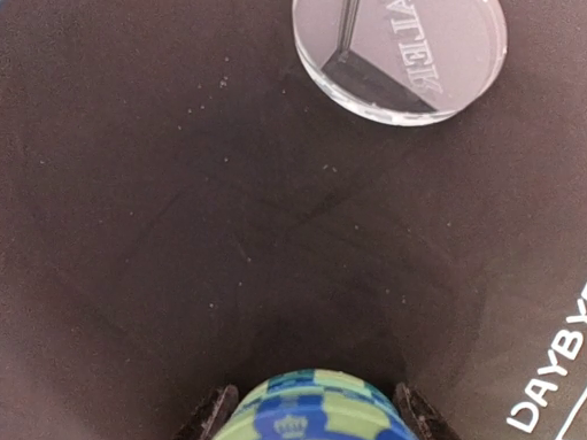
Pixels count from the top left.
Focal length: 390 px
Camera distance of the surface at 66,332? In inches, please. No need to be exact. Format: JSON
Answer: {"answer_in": 4}
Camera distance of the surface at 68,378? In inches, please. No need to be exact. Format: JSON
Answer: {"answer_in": 4}
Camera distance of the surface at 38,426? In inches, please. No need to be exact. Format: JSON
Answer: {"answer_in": 4}
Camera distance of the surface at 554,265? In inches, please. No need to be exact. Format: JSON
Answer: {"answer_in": 4}
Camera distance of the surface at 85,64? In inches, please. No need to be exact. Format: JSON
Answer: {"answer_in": 4}
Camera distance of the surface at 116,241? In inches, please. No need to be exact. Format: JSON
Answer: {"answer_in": 4}
